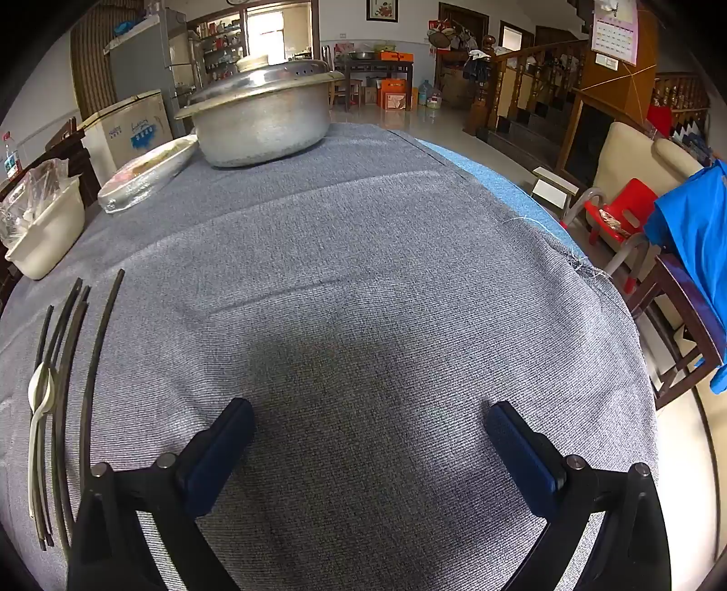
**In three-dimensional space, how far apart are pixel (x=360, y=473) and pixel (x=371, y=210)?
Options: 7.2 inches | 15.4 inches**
7.2 inches

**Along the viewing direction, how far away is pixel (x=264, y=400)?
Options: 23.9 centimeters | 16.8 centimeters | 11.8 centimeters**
11.8 centimeters

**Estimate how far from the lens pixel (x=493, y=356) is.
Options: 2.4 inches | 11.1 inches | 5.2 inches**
5.2 inches

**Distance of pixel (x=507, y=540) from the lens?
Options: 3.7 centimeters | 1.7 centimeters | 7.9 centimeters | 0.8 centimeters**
7.9 centimeters

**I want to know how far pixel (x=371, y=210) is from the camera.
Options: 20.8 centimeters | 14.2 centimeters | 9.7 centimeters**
20.8 centimeters

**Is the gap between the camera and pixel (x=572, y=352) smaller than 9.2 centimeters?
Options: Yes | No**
No

